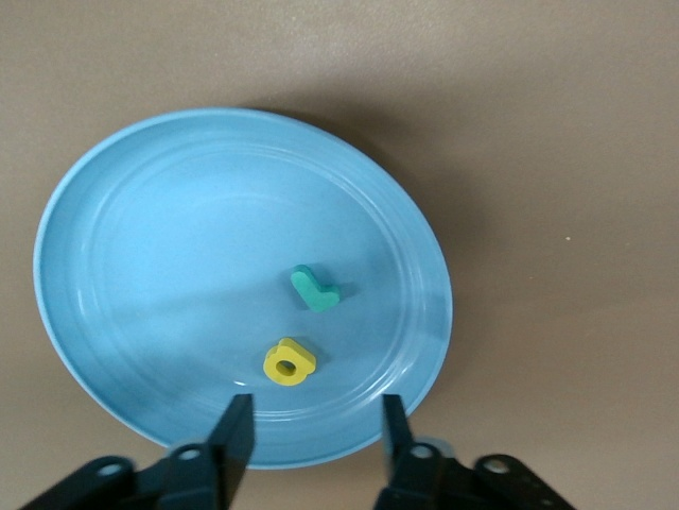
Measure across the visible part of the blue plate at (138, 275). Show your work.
Real size ≈ 19.2 cm
Edges: (37, 233), (450, 339)
Size in pixels = √((450 - 37)² + (339 - 233)²) = 426 px
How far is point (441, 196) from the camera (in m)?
0.19
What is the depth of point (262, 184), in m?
0.19
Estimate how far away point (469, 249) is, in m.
0.20
